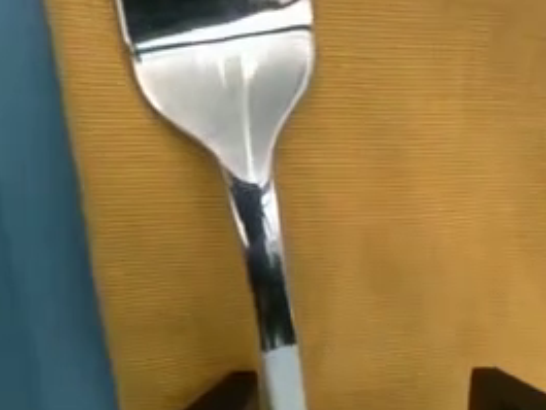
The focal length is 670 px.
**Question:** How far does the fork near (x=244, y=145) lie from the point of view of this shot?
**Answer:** 99 millimeters

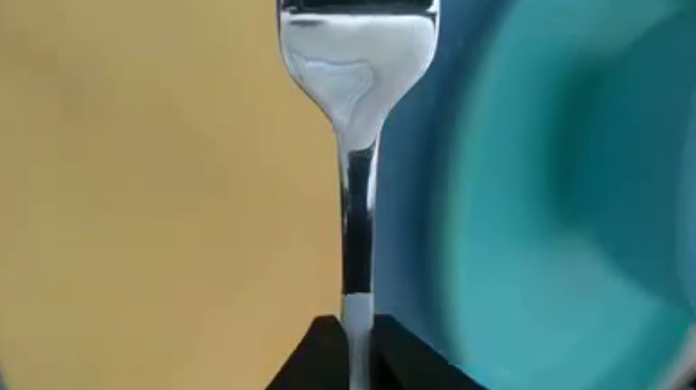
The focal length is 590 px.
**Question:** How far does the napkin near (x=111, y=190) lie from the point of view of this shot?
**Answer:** 187 millimeters

